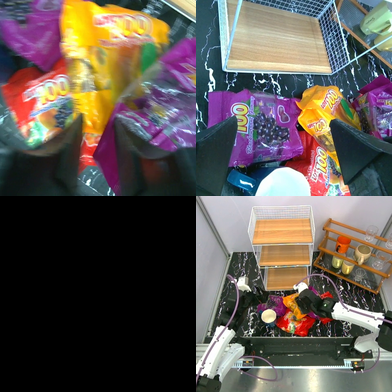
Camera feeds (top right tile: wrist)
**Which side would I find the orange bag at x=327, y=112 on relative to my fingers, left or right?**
Right.

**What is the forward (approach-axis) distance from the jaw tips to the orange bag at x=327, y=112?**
103 millimeters.

